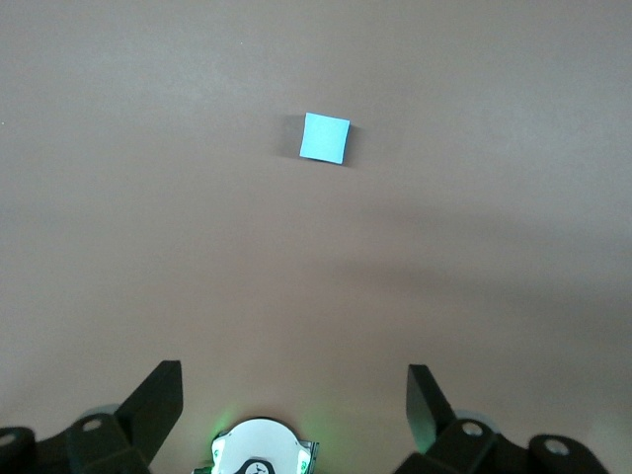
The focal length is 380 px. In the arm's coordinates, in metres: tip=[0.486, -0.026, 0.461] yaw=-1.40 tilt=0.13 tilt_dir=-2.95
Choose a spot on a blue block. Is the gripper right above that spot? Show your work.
Blue block: at (326, 132)
Going straight down, the gripper lands at: (311, 216)
Offset right in the picture ≈ 0.024 m
Offset up in the picture ≈ 0.126 m
Picture right, in the arm's axes = (cos(yaw), sin(yaw)) = (cos(-1.40), sin(-1.40)) = (0.170, -0.985)
Picture up, in the arm's axes = (-sin(yaw), cos(yaw)) = (0.985, 0.170)
Move = offset right × picture right + offset up × picture up = 0.024 × (0.170, -0.985) + 0.126 × (0.985, 0.170) = (0.128, -0.002) m
Target = tip + move = (0.486, -0.026) + (0.128, -0.002) = (0.614, -0.028) m
Distance to move = √(0.128² + (-0.002)²) = 0.128 m
Lined up (within 0.02 m)? 0.128 ≥ 0.02, so no
